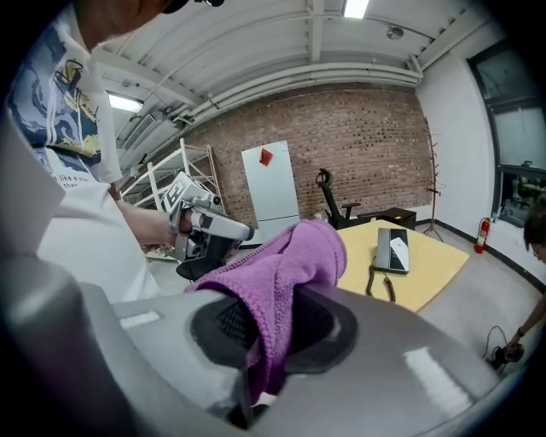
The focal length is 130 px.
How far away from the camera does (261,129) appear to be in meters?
1.70

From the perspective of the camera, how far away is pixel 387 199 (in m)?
1.62

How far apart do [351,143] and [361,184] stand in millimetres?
608

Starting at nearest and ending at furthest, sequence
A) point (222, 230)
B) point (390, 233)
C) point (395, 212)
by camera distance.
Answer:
point (222, 230) → point (390, 233) → point (395, 212)

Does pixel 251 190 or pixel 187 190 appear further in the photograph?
pixel 251 190

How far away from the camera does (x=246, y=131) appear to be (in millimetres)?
1746

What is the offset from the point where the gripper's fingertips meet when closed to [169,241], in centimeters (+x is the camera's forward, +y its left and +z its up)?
(10.1, 20.0, 0.7)

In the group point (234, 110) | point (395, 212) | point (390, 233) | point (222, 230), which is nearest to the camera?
point (222, 230)

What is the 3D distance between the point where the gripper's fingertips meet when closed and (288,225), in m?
1.34

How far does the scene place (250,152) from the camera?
126.1 cm

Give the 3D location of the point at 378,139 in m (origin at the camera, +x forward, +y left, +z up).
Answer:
(1.419, -1.494, 1.149)

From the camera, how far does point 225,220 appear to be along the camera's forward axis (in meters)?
0.18

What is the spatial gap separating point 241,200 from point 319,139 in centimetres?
150.9

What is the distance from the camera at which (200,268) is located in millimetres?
1107

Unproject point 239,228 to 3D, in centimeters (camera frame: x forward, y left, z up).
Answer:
(17.9, 5.2, -1.4)

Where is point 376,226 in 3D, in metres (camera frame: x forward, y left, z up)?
(0.663, -0.606, -0.051)

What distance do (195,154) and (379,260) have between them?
7.909 feet

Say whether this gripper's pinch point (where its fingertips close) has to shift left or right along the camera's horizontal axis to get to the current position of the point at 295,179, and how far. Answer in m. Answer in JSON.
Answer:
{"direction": "right", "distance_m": 0.296}

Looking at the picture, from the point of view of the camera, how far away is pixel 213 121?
1.77m

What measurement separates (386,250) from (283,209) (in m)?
1.10

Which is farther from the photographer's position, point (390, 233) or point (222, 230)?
point (390, 233)

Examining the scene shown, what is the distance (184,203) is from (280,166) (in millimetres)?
1215

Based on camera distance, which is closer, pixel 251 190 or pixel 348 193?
pixel 251 190

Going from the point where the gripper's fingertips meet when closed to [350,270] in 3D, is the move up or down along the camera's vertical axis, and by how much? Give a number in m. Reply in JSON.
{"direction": "down", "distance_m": 0.126}

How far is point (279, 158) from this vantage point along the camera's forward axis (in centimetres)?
124.7

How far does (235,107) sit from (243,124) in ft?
1.16

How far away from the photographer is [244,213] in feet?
7.06
